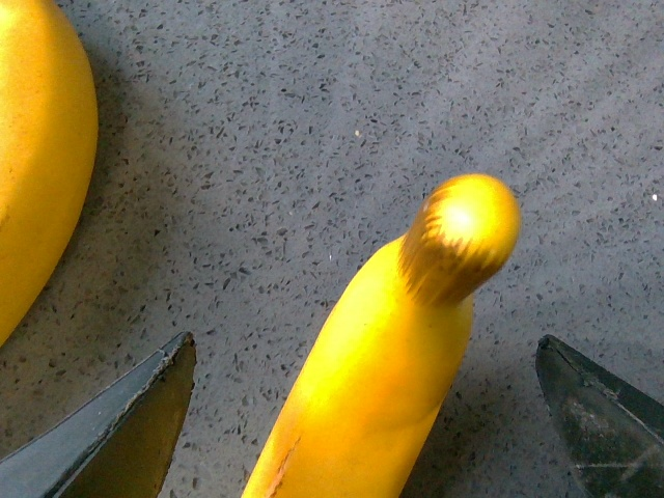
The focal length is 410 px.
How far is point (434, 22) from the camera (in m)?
0.184
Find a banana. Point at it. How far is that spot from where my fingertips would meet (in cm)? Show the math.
Where the fingertips would meet: at (364, 346), depth ≈ 10.0 cm
Banana: at (358, 414), depth ≈ 8.8 cm
Forward = object depth − fingertip depth = 8.8 − 10.0 = -1.2 cm
Right of the fingertips ≈ -0.2 cm
Down from the fingertips ≈ 1.2 cm
Distance = √(forward² + right² + down²) = √((-1.2)² + (-0.2)² + 1.2²) = 1.7 cm
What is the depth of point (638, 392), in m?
0.078
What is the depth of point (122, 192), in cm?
14.7
